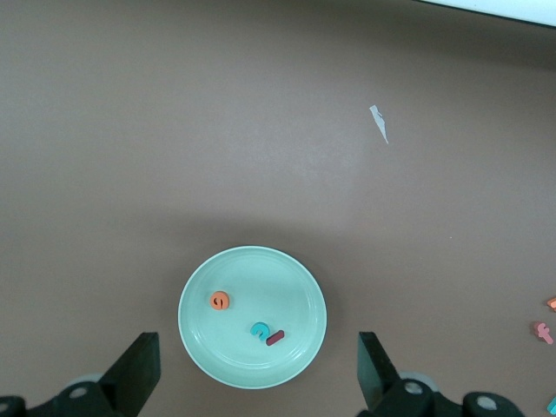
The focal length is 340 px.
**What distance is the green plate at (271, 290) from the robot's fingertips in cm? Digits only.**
30

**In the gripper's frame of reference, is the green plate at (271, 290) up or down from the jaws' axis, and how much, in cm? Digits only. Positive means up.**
-7

